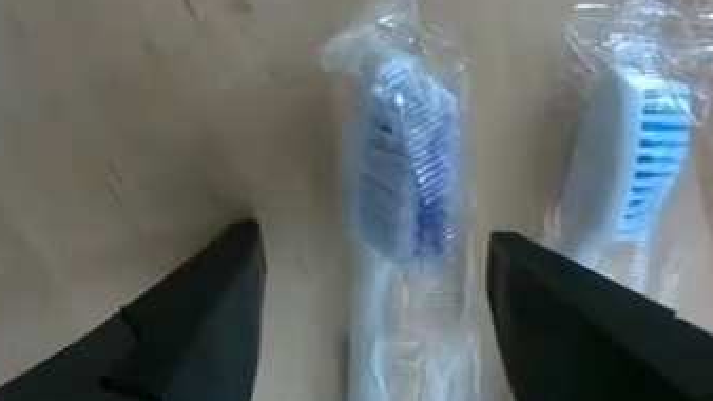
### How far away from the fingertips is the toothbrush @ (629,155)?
4.2 cm

